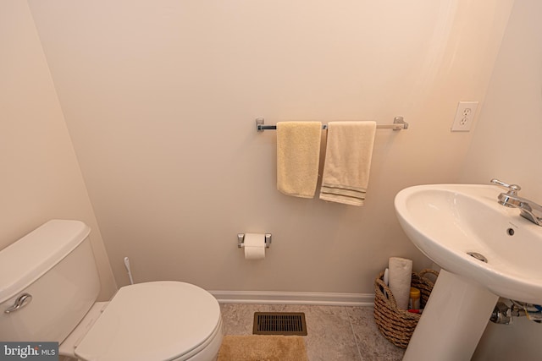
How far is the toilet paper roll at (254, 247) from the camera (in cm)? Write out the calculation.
Opposite edges: (254, 233), (254, 259)
Physical size ≈ 13.7 cm
Size in pixels = 259 - 233 = 26 px
Focal length ≈ 250 px
Distance from the camera = focal length · physical size / size in pixels = 250 · 13.7 / 26 = 131.7 cm
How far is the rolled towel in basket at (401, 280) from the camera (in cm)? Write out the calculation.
Opposite edges: (402, 257), (398, 307)
Physical size ≈ 26.0 cm
Size in pixels = √((402 - 398)² + (307 - 257)²) = 50 px
Distance from the camera = focal length · physical size / size in pixels = 250 · 26.0 / 50 = 130.0 cm
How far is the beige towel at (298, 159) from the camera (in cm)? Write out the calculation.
Opposite edges: (299, 121), (294, 196)
Physical size ≈ 34.2 cm
Size in pixels = √((299 - 294)² + (196 - 121)²) = 75 px
Distance from the camera = focal length · physical size / size in pixels = 250 · 34.2 / 75 = 114.0 cm
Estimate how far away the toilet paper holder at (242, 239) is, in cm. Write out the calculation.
Opposite edges: (237, 240), (271, 240)
Physical size ≈ 18.6 cm
Size in pixels = 271 - 237 = 34 px
Distance from the camera = focal length · physical size / size in pixels = 250 · 18.6 / 34 = 136.8 cm
